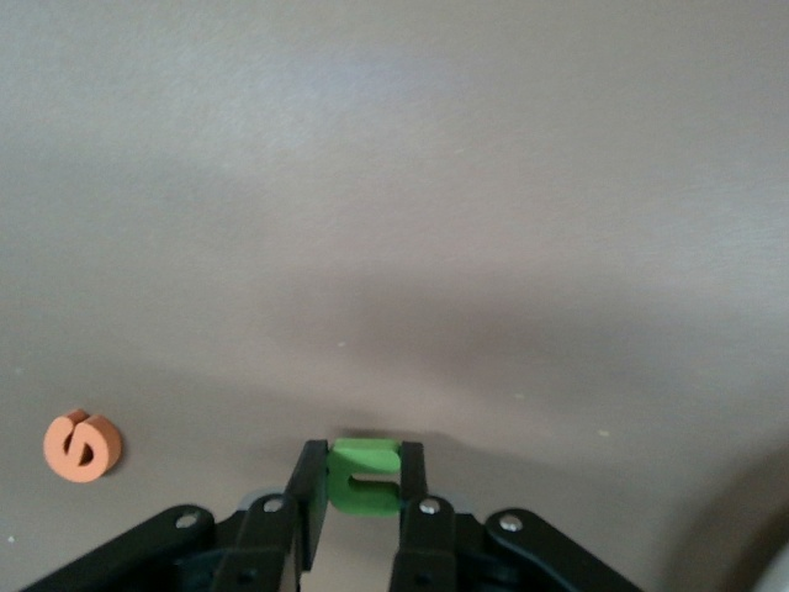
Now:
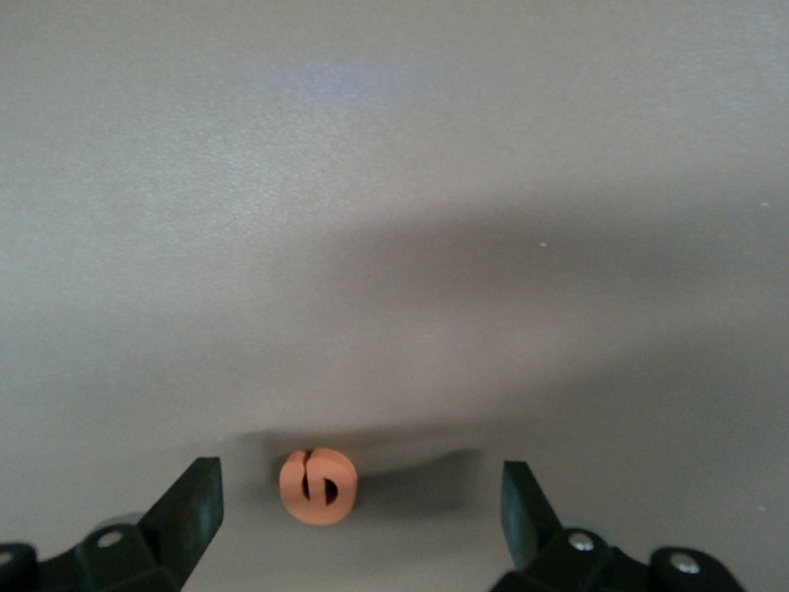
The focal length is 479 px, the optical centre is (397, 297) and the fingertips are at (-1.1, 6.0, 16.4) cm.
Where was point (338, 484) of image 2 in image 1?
[95, 449]
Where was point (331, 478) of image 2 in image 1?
[90, 444]
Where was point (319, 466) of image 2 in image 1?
[85, 432]
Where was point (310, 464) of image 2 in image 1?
[78, 426]
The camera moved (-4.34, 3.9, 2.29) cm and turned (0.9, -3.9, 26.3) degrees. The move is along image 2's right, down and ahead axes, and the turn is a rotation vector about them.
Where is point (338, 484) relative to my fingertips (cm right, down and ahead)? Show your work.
Match in image 1: (95, 449)
Lens distortion: small
With the camera's turn undone = (95, 449) rotated by (-0.9, 3.9, -26.3) degrees = (232, 560)
Disparity in x = 232 − 338 = -106 px
Pixels from centre = 232 − 397 = -165 px
Depth = (focal length × move right − pixels from centre × move ahead) ÷ disparity = (479 × (-4.34) − (-165) × 2.29) ÷ (-106) = (-2078.86 − (-377.85)) ÷ (-106) = -1701.01 ÷ (-106) = 16.0 cm
Right of the camera = (x − centre x) × depth ÷ focal length = (338 − 397) × 16.0 ÷ 479 = -2.0 cm
Down from the camera = (y − centre y) × depth ÷ focal length = (484 − 297) × 16.0 ÷ 479 = 6.2 cm
Offset = (right, down, depth) − fingertips = (-2.0, 6.2, 16.0) − (-1.1, 6.0, 16.4) = (-0.9, 0.2, -0.4) cm
Between the fingers? yes
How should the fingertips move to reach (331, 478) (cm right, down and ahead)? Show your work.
Match in image 1: (90, 444)
Lens distortion: small
With the camera's turn undone = (90, 444) rotated by (-0.9, 3.9, -26.3) degrees = (225, 557)
Disparity in x = 225 − 331 = -106 px
Pixels from centre = 225 − 397 = -172 px
Depth = (focal length × move right − pixels from centre × move ahead) ÷ disparity = (479 × (-4.34) − (-172) × 2.29) ÷ (-106) = (-2078.86 − (-393.88)) ÷ (-106) = -1684.98 ÷ (-106) = 15.9 cm
Right of the camera = (x − centre x) × depth ÷ focal length = (331 − 397) × 15.9 ÷ 479 = -2.2 cm
Down from the camera = (y − centre y) × depth ÷ focal length = (478 − 297) × 15.9 ÷ 479 = 6.0 cm
Offset = (right, down, depth) − fingertips = (-2.2, 6.0, 15.9) − (-1.1, 6.0, 16.4) = (-1.1, 0.0, -0.5) cm
Between the fingers? yes
